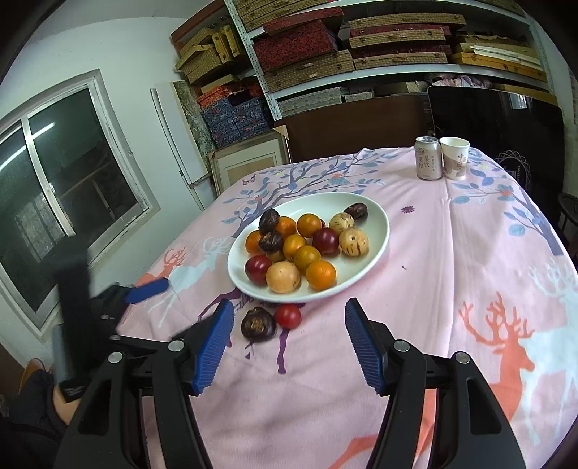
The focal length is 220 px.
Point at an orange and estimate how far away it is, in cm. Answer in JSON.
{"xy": [320, 274], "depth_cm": 26.0}
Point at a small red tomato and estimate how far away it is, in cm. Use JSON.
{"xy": [255, 267], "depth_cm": 30.0}
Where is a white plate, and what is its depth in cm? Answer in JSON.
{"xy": [326, 204], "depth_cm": 41.6}
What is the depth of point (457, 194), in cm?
33.2
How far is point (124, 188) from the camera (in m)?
1.125
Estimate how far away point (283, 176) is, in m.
0.678
